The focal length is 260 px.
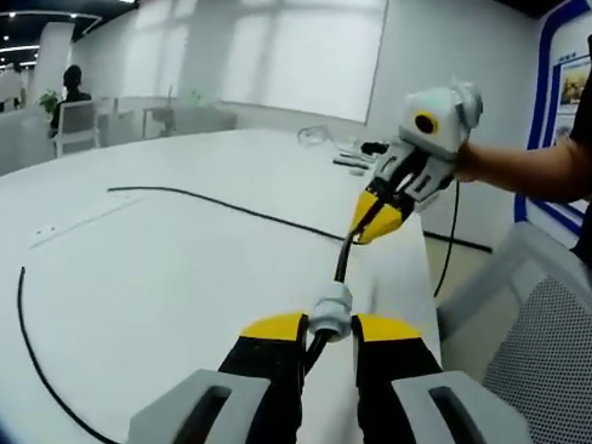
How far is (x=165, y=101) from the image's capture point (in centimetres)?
297.9

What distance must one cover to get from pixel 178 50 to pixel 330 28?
2.10 metres

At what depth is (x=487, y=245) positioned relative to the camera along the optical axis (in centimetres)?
218.0

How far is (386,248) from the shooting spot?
0.45m

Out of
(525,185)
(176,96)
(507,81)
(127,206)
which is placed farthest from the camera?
(176,96)

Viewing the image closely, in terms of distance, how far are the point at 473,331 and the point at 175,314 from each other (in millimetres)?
342

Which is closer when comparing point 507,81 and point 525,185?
point 525,185

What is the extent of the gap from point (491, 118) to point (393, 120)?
1.00 m

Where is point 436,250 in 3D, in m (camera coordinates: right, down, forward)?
(1.323, 0.296, 2.187)

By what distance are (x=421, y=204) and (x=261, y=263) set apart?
231 millimetres

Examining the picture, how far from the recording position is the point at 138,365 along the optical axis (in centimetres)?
17.8

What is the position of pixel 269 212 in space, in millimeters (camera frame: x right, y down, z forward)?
(-54, -18, 526)

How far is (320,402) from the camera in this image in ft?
0.60

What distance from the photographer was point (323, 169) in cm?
98.0

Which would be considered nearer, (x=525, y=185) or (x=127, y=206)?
(x=525, y=185)

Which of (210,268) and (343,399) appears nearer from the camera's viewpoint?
(343,399)

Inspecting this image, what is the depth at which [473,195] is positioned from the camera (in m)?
2.08

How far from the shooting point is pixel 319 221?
526 mm

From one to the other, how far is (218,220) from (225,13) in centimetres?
317.4

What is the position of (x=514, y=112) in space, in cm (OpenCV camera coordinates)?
(206.9, -102.0, 161.7)

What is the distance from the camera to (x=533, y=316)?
0.16 m

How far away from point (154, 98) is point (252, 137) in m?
2.74

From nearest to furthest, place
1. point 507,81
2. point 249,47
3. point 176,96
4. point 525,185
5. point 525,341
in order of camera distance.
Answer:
point 525,341 → point 525,185 → point 507,81 → point 249,47 → point 176,96
